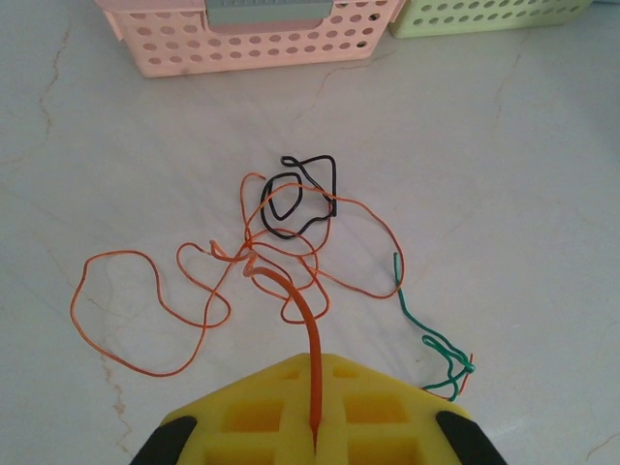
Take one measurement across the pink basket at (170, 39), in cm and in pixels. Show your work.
Physical span ≈ 19.2 cm
Edges: (118, 38), (379, 38)
Span in the image = 379 − 118 = 261 px
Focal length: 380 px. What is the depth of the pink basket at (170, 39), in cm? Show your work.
Depth = focal length × physical span ÷ span in the image = 380 × 19.2 ÷ 261 = 28.0 cm
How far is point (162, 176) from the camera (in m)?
0.282
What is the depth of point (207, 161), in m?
0.290
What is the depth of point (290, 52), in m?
0.298
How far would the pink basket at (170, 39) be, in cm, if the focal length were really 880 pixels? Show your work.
Depth = focal length × physical span ÷ span in the image = 880 × 19.2 ÷ 261 = 64.7 cm
